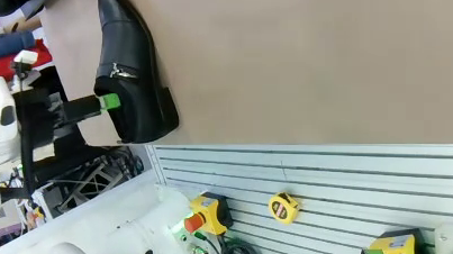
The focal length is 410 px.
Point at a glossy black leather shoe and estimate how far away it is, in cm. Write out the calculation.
Pixel: (127, 73)
Edge pixels: (96, 75), (155, 55)
Size in pixels = sqrt((155 - 96)^2 + (75 - 55)^2) = 62 px
Actual size ≈ 10.3 cm
Distance = focal length * actual size / size in pixels = 410 * 10.3 / 62 = 68.1 cm
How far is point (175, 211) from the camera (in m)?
1.01
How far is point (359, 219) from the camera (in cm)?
66.9
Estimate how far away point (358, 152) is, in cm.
61.6
